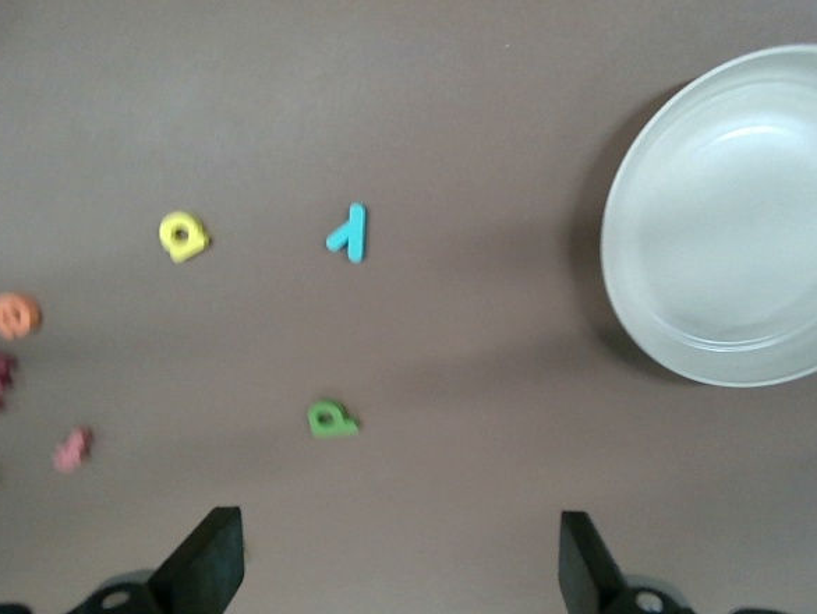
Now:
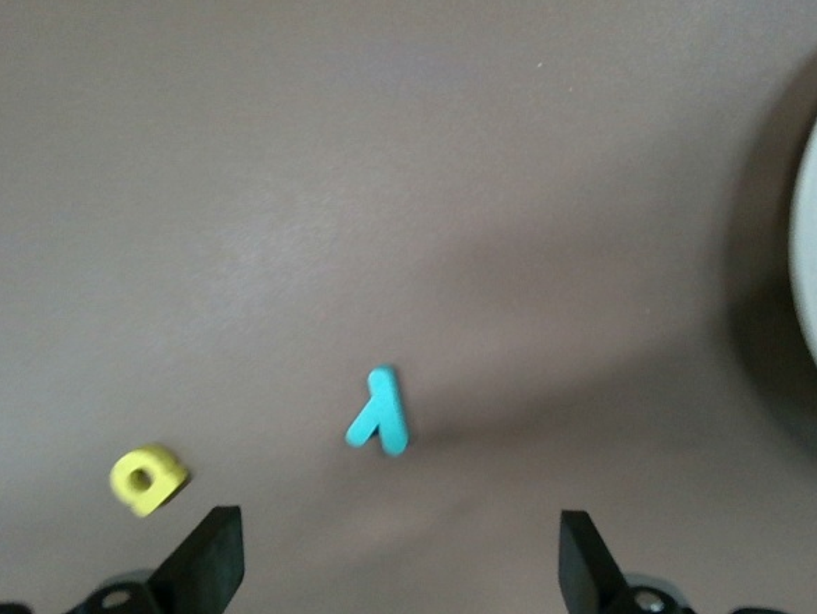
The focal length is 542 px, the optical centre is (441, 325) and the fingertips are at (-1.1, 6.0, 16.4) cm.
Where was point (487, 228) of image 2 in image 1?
[448, 136]
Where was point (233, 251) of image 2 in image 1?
[282, 102]
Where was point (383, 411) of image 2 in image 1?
[353, 233]
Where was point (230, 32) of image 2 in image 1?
out of view
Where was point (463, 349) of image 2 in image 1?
[412, 208]
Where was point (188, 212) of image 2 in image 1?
[258, 66]
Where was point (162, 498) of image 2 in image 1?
[191, 253]
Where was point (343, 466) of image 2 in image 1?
[318, 261]
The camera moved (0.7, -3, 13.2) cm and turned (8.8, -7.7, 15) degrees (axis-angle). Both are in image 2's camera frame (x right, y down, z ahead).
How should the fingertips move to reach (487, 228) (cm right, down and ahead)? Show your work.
Match in image 1: (448, 136)
Lens distortion: small
With the camera's turn undone = (448, 136) rotated by (-8.8, 7.7, -15) degrees = (482, 219)
Parallax in y = 219 − 228 = -9 px, too small to triangulate
Estimated depth ≈ 20.5 cm
Right of the camera = (x − centre x) × depth ÷ focal length = (487 − 441) × 20.5 ÷ 542 = 1.7 cm
Down from the camera = (y − centre y) × depth ÷ focal length = (228 − 325) × 20.5 ÷ 542 = -3.7 cm
Offset = (right, down, depth) − fingertips = (1.7, -3.7, 20.5) − (-1.1, 6.0, 16.4) = (2.8, -9.7, 4.1) cm
Between the fingers? no
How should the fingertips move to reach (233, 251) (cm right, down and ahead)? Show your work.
Match in image 1: (282, 102)
Lens distortion: small
With the camera's turn undone = (282, 102) rotated by (-8.8, 7.7, -15) degrees = (325, 234)
Parallax in x = 325 − 233 = 92 px
Pixels from centre = 325 − 441 = -116 px
Depth = (focal length × move right − pixels from centre × move ahead) ÷ parallax = (542 × 0.7 − (-116) × 13.2) ÷ 92 = (379.4 − (-1531.2)) ÷ 92 = 1910.6 ÷ 92 = 20.8 cm
Right of the camera = (x − centre x) × depth ÷ focal length = (233 − 441) × 20.8 ÷ 542 = -8.0 cm
Down from the camera = (y − centre y) × depth ÷ focal length = (251 − 325) × 20.8 ÷ 542 = -2.8 cm
Offset = (right, down, depth) − fingertips = (-8.0, -2.8, 20.8) − (-1.1, 6.0, 16.4) = (-6.9, -8.8, 4.4) cm
Between the fingers? no
